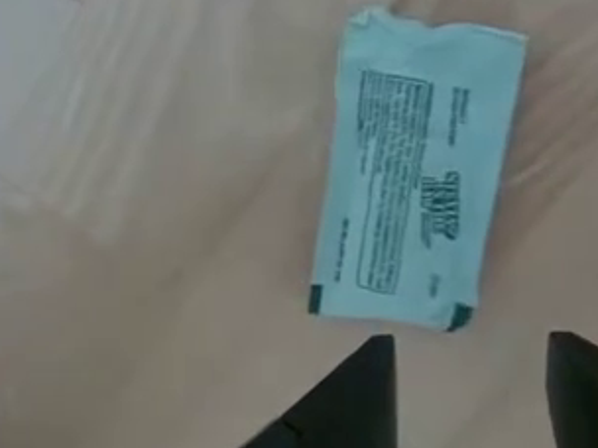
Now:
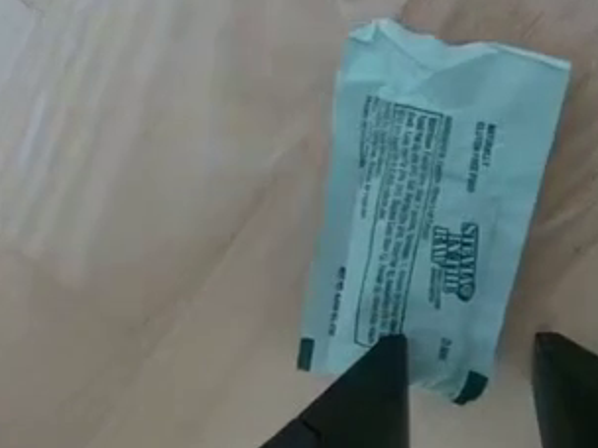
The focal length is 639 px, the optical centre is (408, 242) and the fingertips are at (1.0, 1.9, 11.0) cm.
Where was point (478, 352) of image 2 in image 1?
[464, 285]
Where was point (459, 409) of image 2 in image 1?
[448, 336]
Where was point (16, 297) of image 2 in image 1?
[52, 256]
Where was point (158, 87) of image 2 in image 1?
[186, 64]
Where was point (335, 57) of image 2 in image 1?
[338, 38]
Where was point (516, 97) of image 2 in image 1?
[485, 66]
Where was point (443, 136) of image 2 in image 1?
[427, 100]
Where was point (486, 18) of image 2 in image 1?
[471, 2]
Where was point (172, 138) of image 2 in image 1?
[198, 107]
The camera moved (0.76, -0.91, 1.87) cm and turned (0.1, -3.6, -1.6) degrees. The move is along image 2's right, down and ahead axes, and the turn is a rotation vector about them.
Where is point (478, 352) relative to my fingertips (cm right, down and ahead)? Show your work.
In image 1: (464, 285)
Lens distortion: small
With the camera's turn undone = (464, 285) rotated by (-0.1, 3.6, 1.6) degrees = (503, 289)
Parallax in y = 289 - 352 = -63 px
Pixels from centre = 289 - 242 = 47 px
Depth = (focal length * move down - pixels from centre * move ahead) / parallax = (639 * (-0.91) - 47 * 1.87) / (-63) = (-581.49 - 87.89) / (-63) = -669.38 / (-63) = 10.6 cm
Right of the camera = (x - centre x) * depth / focal length = (478 - 408) * 10.6 / 639 = 1.2 cm
Down from the camera = (y - centre y) * depth / focal length = (352 - 242) * 10.6 / 639 = 1.8 cm
From the fingertips = (right, down, depth) - fingertips = (1.2, 1.8, 10.6) - (1.0, 1.9, 11.0) = (0.2, -0.1, -0.4) cm
Between the fingers? yes
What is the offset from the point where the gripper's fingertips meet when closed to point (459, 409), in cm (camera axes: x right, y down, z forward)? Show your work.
In image 1: (448, 336)
Lens distortion: small
With the camera's turn undone = (448, 336) rotated by (-0.1, 3.6, 1.6) degrees = (486, 339)
Parallax in y = 339 - 409 = -70 px
Pixels from centre = 339 - 242 = 97 px
Depth = (focal length * move down - pixels from centre * move ahead) / parallax = (639 * (-0.91) - 97 * 1.87) / (-70) = (-581.49 - 181.39) / (-70) = -762.88 / (-70) = 10.9 cm
Right of the camera = (x - centre x) * depth / focal length = (459 - 408) * 10.9 / 639 = 0.9 cm
Down from the camera = (y - centre y) * depth / focal length = (409 - 242) * 10.9 / 639 = 2.8 cm
From the fingertips = (right, down, depth) - fingertips = (0.9, 2.8, 10.9) - (1.0, 1.9, 11.0) = (-0.1, 0.9, -0.1) cm
Between the fingers? yes
